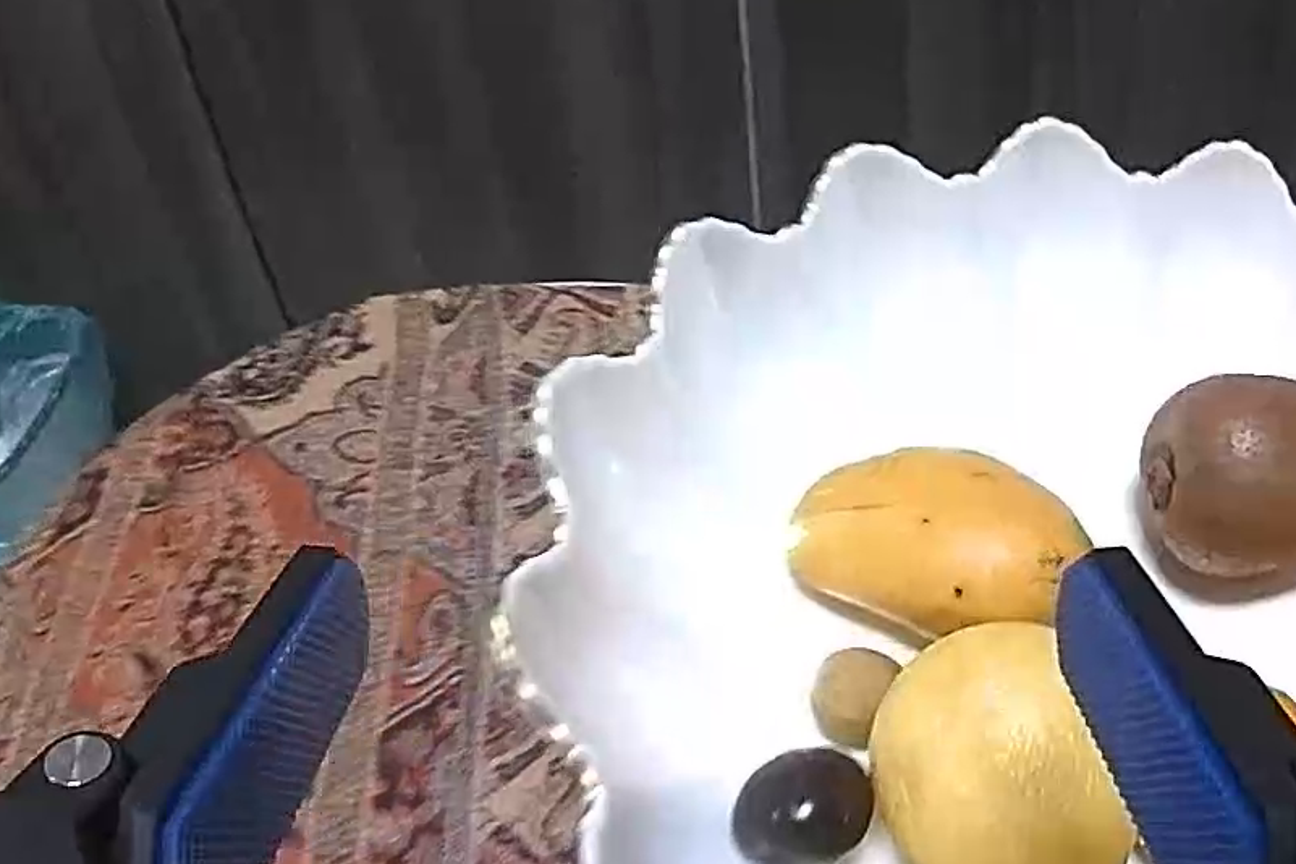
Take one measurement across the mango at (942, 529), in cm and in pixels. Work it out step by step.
Real size ≈ 4.6 cm
Edges: (901, 632), (972, 455)
Size in pixels = √((972 − 901)² + (632 − 455)²) = 191 px
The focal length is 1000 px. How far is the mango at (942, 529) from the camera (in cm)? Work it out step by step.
Depth = focal length × real size / size in pixels = 1000 × 4.6 / 191 = 24.1 cm
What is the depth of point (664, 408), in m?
0.253
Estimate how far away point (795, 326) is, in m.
0.283
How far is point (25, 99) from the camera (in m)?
0.647
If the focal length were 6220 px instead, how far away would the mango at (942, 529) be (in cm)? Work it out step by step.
Depth = focal length × real size / size in pixels = 6220 × 4.6 / 191 = 149.8 cm
